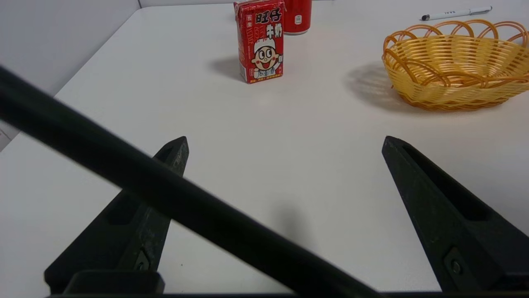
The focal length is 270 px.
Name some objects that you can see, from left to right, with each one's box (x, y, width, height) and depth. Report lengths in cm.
red milk carton: [234, 0, 50, 84], 28.2 cm
yellow wicker basket: [382, 19, 147, 92], 30.9 cm
white pen: [421, 6, 71, 15], 46.3 cm

